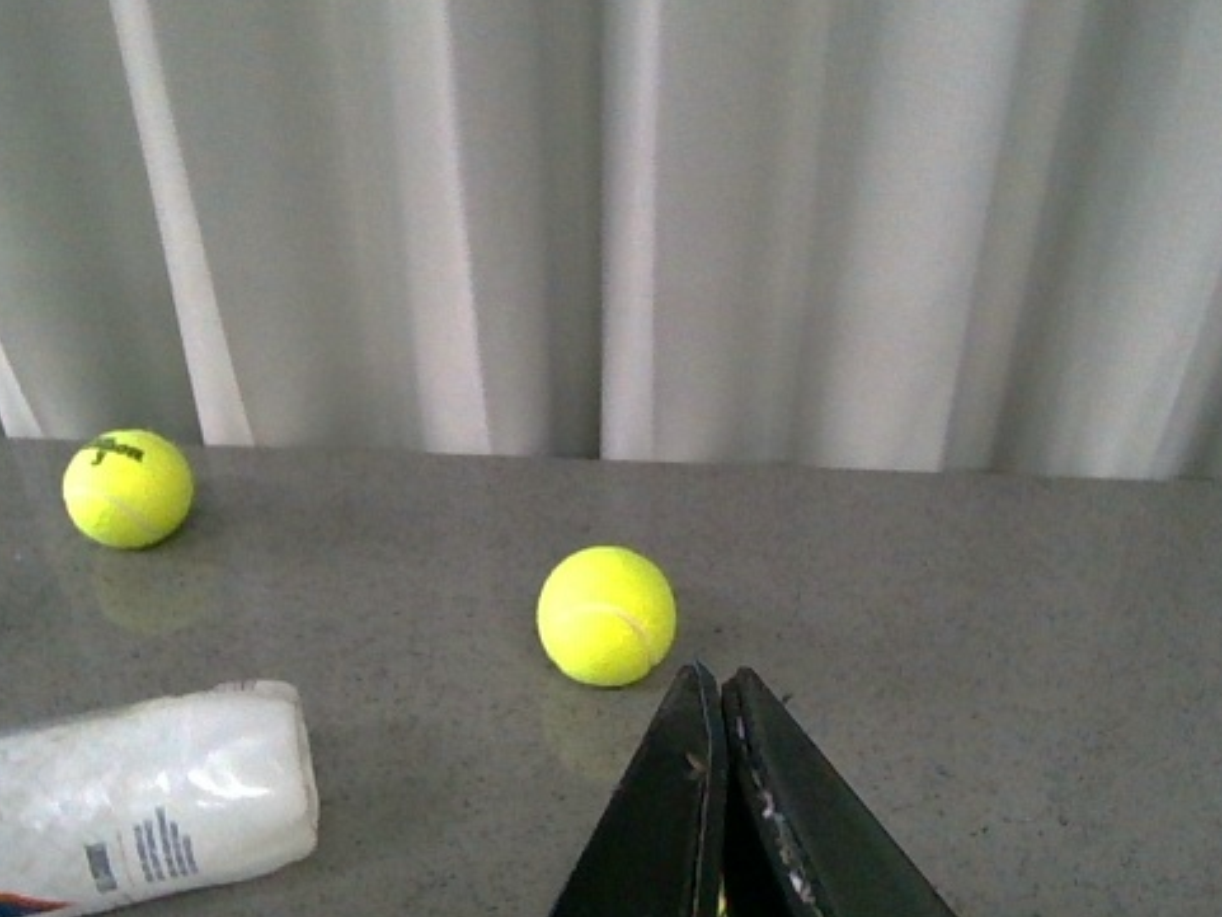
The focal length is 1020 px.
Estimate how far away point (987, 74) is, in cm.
55.6
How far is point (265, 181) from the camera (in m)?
0.628
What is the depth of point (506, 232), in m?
0.628
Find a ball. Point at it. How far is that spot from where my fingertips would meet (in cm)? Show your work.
Where the fingertips would meet: pixel (690, 694), depth ≈ 10.0 cm
Ball: pixel (128, 481), depth ≈ 57.3 cm
Forward = object depth − fingertip depth = 57.3 − 10.0 = 47.3 cm
Right of the fingertips ≈ -28.2 cm
Down from the fingertips ≈ -1.4 cm
Straight-line distance = √(forward² + right² + down²) = √(47.3² + (-28.2)² + (-1.4)²) = 55.1 cm
